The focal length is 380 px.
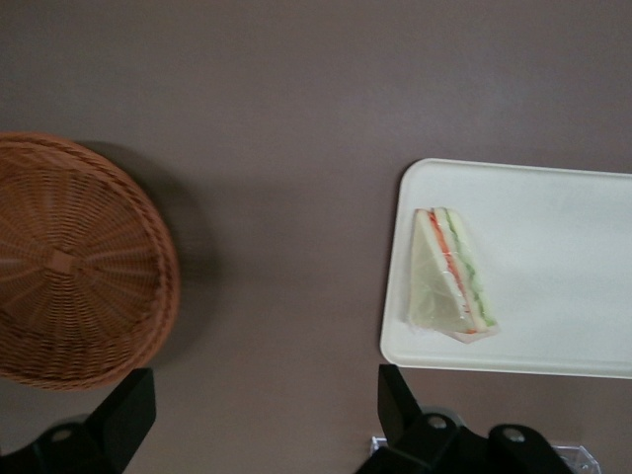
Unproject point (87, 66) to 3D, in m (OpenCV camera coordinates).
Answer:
(-0.249, -0.188, 0.409)

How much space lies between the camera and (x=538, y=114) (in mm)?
427

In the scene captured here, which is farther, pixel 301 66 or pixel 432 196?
pixel 432 196

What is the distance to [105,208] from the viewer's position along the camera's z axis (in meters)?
0.431

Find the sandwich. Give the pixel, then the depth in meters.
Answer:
(449, 272), 0.428 meters

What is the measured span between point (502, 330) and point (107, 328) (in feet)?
1.632

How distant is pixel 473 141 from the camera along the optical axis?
0.434m

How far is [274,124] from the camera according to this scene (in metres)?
0.427

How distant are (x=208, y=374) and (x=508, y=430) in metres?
0.469

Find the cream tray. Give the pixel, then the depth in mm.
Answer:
(563, 257), 468 mm

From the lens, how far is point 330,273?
473 millimetres

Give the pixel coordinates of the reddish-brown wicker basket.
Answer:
[69, 267]

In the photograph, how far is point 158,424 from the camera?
524 mm

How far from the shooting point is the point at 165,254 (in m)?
0.406

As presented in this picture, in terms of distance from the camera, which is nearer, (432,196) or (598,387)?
(432,196)

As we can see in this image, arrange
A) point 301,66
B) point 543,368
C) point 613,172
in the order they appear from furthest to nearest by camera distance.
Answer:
point 543,368, point 613,172, point 301,66

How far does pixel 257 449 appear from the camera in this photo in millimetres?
537

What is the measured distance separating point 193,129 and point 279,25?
0.146 meters

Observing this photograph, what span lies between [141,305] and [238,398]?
17.9cm

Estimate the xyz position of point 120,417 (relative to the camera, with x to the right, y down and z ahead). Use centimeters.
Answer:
(-6.1, 5.4, 11.8)
